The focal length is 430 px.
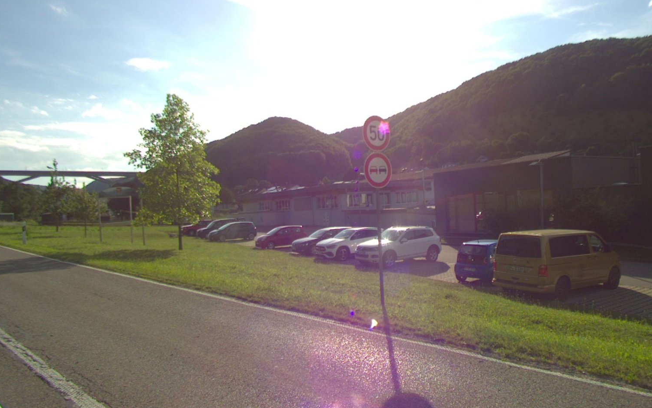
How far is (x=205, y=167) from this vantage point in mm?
22651

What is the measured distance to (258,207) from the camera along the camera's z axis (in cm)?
6958

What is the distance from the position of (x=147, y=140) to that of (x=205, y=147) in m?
2.81

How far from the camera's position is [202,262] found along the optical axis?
1620cm

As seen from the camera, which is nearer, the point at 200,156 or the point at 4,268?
the point at 4,268

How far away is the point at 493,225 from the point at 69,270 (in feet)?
74.1

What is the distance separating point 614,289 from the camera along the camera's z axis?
1327 centimetres

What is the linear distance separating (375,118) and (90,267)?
9510mm

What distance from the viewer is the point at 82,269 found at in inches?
468

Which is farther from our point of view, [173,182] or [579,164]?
[579,164]

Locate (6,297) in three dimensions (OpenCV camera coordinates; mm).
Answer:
(-5567, 1590, 7869)

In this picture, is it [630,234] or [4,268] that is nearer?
[4,268]

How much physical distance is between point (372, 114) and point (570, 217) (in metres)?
19.6

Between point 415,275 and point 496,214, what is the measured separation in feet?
40.1

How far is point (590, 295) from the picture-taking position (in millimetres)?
12560

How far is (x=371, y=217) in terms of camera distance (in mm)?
45647

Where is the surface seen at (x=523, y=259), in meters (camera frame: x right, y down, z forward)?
(5.66, 1.55, 12.03)

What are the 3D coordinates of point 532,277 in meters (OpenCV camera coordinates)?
(5.84, 2.02, 11.86)

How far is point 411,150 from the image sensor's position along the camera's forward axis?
23.7ft

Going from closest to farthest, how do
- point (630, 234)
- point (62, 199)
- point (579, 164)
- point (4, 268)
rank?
point (4, 268), point (630, 234), point (579, 164), point (62, 199)

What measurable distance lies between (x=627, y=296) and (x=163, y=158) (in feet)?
66.3

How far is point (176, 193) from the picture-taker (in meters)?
22.2

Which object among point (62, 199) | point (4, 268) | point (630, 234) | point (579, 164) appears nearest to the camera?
point (4, 268)
